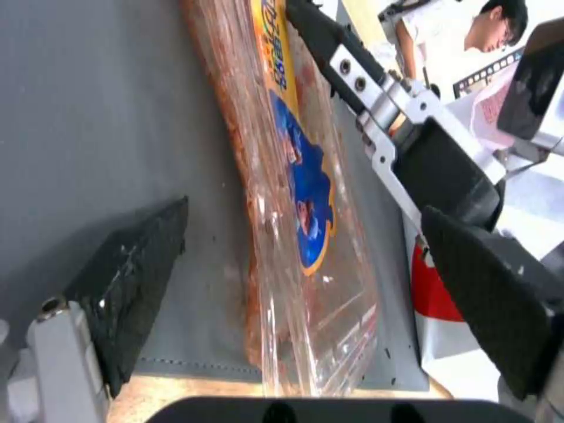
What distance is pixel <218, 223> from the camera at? About 14 centimetres.
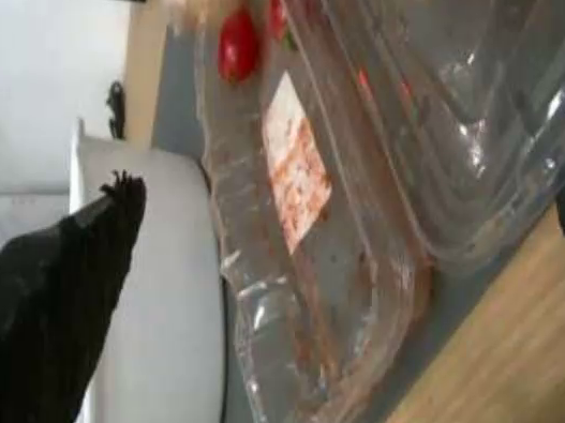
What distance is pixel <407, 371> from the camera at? About 19 centimetres.
